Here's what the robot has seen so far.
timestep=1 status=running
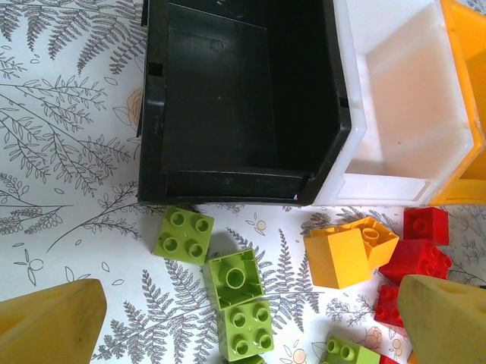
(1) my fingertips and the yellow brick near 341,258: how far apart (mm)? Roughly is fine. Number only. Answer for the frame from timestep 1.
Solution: 138
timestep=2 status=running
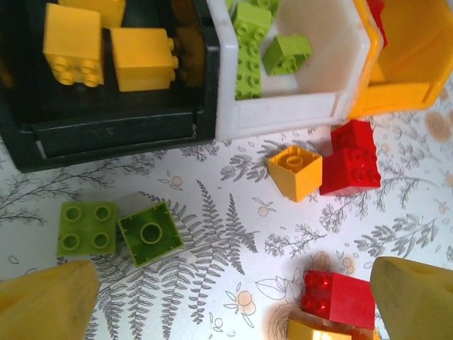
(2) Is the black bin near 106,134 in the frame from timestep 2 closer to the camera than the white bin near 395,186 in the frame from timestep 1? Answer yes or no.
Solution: yes
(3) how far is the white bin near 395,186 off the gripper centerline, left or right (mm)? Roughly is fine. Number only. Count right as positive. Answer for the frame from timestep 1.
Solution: +119
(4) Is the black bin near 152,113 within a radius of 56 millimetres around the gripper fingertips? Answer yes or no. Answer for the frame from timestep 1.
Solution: no
